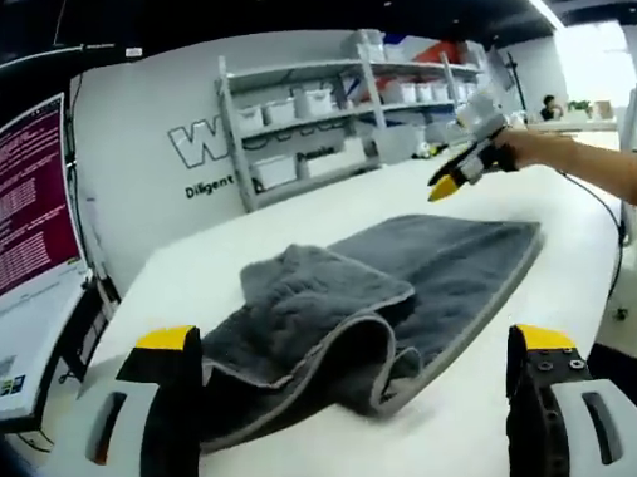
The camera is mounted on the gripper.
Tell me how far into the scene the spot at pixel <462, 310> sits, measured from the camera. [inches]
8.6in
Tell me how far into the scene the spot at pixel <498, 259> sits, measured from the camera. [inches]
10.5in
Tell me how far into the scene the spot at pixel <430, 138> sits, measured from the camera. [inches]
127.8in
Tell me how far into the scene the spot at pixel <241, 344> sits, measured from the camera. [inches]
9.3in
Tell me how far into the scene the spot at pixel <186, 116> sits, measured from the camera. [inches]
92.7in
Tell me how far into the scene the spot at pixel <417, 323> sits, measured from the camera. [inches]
8.9in
